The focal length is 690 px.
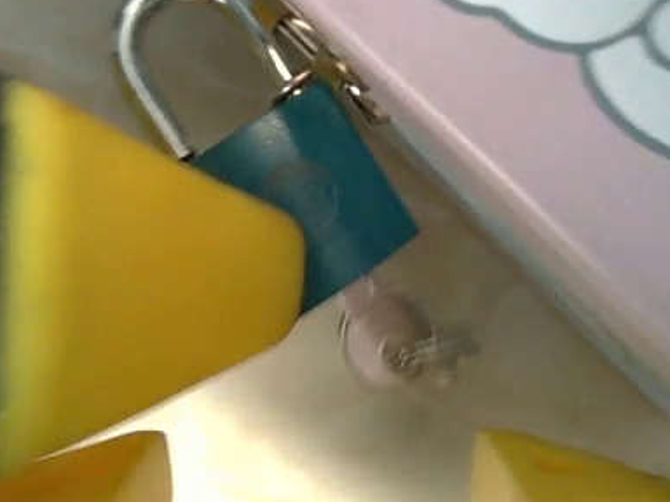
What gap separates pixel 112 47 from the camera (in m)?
0.14

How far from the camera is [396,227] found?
0.10 metres

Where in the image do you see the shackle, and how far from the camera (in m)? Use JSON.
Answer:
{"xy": [164, 42], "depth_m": 0.143}

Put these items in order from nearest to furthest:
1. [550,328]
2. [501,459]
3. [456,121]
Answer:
[456,121] → [501,459] → [550,328]

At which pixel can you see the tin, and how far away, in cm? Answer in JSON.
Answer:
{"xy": [597, 112], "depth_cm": 5.7}

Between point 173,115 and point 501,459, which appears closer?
point 501,459

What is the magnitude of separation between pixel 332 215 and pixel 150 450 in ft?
0.12

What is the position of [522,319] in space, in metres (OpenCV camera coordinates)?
(0.035, 0.013, 0.131)

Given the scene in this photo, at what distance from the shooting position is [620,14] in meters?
0.06

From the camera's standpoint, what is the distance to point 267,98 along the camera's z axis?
0.14m

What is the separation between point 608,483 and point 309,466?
71mm

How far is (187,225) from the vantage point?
7.0cm

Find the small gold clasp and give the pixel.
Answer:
(321, 67)

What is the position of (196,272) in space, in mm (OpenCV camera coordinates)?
(-14, 2, 71)

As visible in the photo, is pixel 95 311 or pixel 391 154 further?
pixel 391 154

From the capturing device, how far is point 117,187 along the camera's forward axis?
63 millimetres

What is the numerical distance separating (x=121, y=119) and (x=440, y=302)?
77mm

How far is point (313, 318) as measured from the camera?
13.7 centimetres

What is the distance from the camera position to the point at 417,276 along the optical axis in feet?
0.44

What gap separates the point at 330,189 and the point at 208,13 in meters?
0.07
